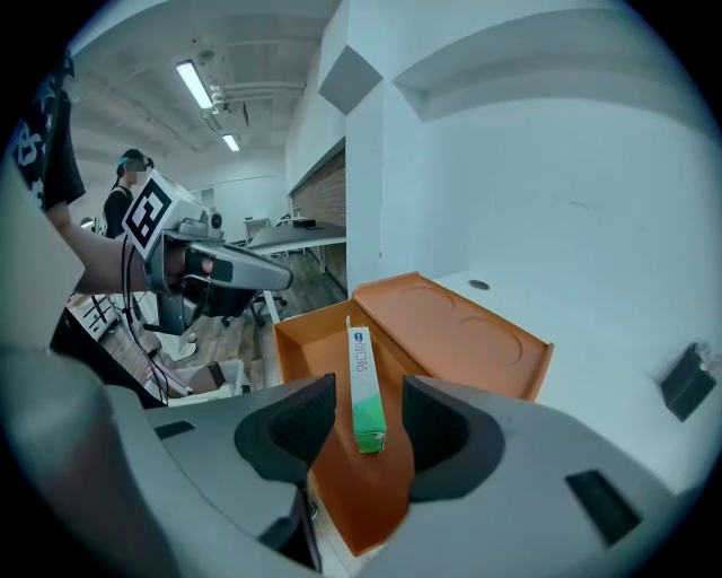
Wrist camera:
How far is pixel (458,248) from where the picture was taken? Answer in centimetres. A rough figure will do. 50 centimetres
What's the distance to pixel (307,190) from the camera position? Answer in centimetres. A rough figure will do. 217 centimetres
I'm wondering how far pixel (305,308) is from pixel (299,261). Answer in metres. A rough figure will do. 1.45 metres
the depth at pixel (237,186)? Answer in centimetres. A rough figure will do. 369 centimetres
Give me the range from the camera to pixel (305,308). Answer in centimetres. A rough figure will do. 140 centimetres
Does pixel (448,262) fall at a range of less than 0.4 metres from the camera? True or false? False
